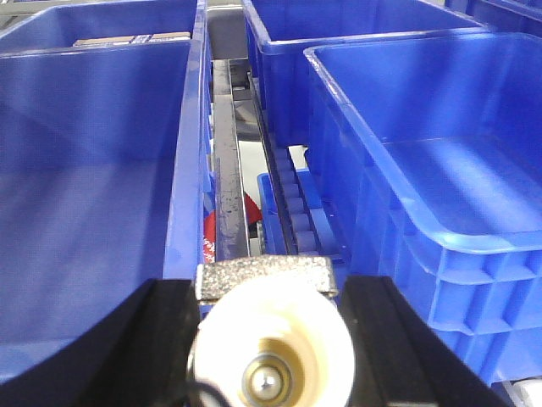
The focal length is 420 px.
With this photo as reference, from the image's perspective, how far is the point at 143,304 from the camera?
0.095 meters

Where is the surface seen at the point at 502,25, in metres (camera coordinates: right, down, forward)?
(0.411, -0.271, 0.715)

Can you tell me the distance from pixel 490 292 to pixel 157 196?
0.414 m

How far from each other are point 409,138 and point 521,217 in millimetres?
214

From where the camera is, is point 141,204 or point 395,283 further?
point 141,204

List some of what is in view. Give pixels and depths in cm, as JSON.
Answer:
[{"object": "metal block", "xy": [263, 271], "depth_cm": 11.6}, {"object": "cream valve", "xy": [271, 351], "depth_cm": 10.1}]

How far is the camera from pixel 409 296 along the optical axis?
11.30 inches

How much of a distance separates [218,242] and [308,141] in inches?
9.39

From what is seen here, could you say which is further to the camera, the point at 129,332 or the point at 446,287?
the point at 446,287

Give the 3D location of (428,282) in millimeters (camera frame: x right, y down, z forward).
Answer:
(102, 60, 256)

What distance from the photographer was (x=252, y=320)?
10.0 cm

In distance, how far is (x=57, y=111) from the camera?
1.917 ft

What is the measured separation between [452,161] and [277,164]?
10.10 inches

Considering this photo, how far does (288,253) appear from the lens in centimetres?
49.5

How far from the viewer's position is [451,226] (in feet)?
1.641

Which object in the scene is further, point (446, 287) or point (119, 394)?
point (446, 287)

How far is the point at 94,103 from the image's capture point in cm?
58.1

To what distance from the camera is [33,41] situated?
822mm
